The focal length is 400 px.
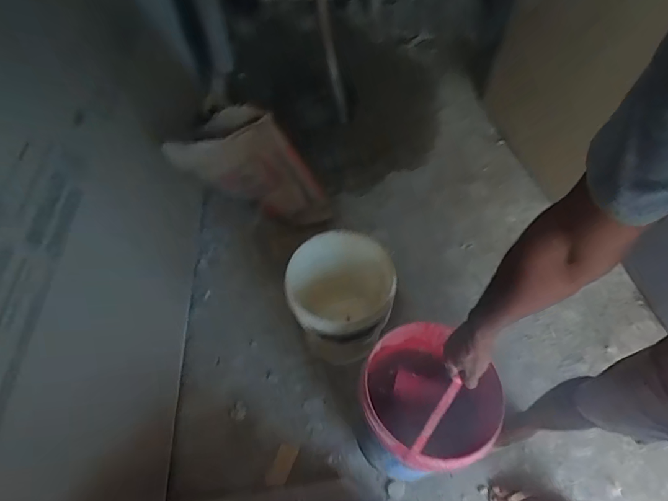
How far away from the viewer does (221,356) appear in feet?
4.391

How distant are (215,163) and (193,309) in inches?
19.48

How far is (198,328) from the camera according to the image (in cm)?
136.7

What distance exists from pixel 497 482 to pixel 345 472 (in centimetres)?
42.9

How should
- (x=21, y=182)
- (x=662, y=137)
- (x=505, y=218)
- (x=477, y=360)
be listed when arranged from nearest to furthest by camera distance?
(x=662, y=137), (x=477, y=360), (x=21, y=182), (x=505, y=218)

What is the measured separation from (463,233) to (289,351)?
2.800 feet

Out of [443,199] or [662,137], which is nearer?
[662,137]

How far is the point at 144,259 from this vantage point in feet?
4.553

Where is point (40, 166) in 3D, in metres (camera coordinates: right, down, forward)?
(-0.739, -0.213, 1.075)

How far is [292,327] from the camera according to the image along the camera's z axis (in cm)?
141.7

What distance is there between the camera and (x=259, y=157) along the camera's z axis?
1.370 m

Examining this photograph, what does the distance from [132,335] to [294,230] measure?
0.661 metres

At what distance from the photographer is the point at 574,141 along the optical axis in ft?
5.970

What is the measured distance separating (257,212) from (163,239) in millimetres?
337

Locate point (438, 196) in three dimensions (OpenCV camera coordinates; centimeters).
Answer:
(46.4, -23.8, 174.0)

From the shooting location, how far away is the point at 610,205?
1.063 ft

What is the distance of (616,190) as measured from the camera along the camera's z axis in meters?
0.315

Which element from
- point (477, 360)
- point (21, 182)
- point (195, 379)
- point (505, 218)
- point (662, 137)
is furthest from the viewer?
point (505, 218)

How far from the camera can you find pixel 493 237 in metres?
1.615

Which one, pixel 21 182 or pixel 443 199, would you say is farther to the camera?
pixel 443 199

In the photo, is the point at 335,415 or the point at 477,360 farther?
the point at 335,415

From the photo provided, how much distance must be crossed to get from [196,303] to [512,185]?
55.20 inches

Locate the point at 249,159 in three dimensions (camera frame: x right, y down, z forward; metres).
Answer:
(-0.277, -0.305, 1.358)
